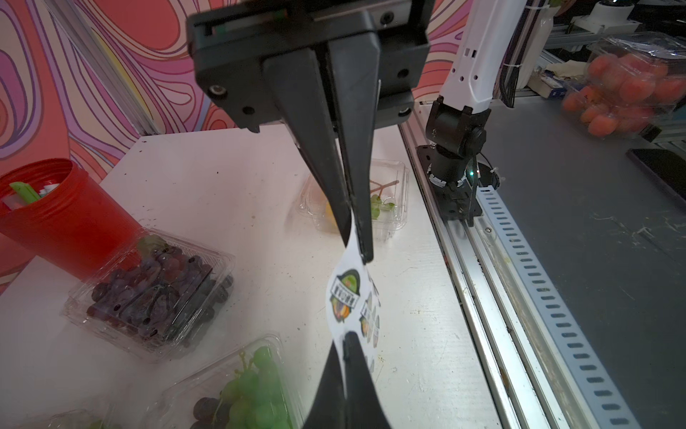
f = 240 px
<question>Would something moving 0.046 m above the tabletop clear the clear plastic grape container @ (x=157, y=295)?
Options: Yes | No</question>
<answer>No</answer>
